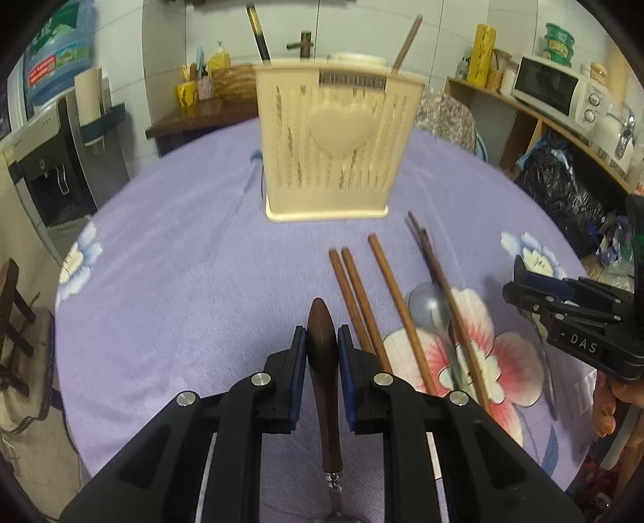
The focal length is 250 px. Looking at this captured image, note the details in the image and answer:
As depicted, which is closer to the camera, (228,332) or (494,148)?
(228,332)

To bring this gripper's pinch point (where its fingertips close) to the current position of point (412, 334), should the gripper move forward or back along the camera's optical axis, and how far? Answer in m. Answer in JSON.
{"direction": "forward", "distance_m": 0.038}

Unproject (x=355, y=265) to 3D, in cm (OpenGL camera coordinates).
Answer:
(2.8, 0.4, -21.3)

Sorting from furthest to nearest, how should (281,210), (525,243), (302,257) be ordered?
(525,243) → (281,210) → (302,257)

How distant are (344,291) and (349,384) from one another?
0.384 ft

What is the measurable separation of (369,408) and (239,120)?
772mm

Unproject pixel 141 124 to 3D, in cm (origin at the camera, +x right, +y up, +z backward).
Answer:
(-62.7, 50.3, -57.0)

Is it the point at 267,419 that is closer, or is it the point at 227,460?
the point at 227,460

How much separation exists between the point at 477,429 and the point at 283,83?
21.6 cm

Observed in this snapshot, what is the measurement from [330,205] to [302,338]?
0.167 m

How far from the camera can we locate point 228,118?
1.955 feet

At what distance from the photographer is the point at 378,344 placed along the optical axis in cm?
16.2

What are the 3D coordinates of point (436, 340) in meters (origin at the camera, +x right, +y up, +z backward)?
(0.088, -0.054, -0.170)

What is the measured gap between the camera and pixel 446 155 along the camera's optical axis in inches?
16.39

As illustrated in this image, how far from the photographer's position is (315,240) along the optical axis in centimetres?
22.9

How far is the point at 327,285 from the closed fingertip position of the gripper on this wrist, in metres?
0.071

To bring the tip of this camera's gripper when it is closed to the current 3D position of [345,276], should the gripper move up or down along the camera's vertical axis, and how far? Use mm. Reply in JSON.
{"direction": "up", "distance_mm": 30}

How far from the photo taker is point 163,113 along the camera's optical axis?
2.090 feet

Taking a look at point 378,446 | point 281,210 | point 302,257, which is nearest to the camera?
point 378,446

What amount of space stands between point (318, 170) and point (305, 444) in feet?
0.699

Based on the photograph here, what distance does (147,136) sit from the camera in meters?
0.560

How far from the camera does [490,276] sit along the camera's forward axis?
217 mm

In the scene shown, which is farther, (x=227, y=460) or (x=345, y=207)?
(x=345, y=207)

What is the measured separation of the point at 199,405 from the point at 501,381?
206 mm

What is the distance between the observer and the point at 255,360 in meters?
0.152

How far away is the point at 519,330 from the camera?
17.6cm

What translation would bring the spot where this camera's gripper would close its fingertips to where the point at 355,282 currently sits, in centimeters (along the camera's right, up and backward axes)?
(2.7, 2.5, -6.7)
